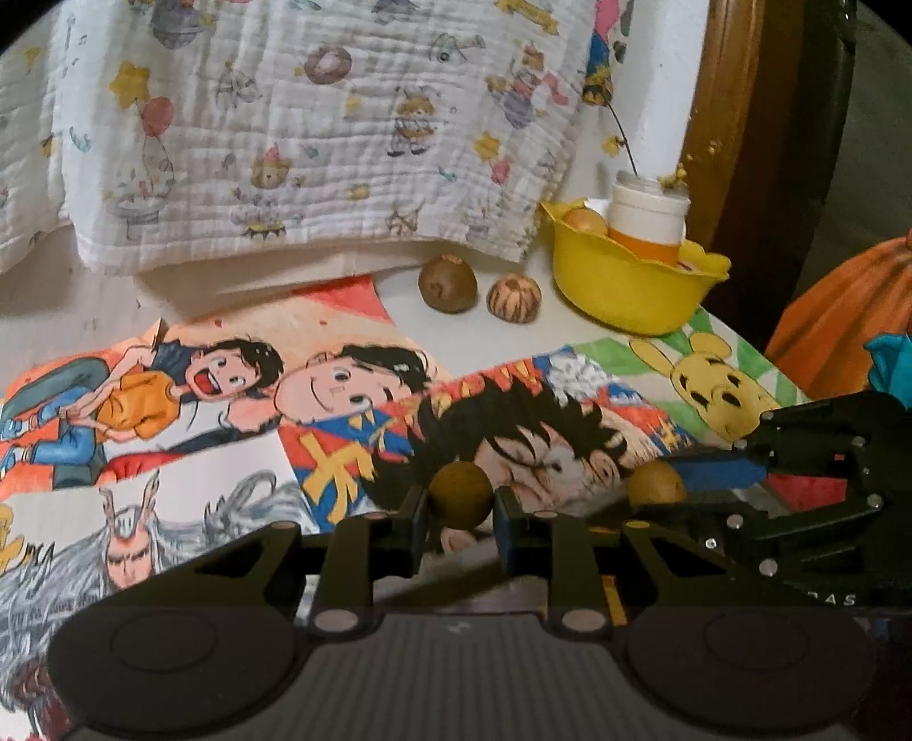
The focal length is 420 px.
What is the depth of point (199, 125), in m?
0.19
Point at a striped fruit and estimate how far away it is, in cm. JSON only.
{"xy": [513, 298], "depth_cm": 38.9}
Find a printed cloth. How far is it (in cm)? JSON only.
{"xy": [313, 143], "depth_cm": 26.3}
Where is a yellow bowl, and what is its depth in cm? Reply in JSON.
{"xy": [626, 284], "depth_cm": 37.0}
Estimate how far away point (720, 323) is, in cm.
47.0
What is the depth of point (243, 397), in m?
0.27
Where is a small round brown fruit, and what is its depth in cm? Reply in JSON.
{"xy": [461, 495], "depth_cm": 14.6}
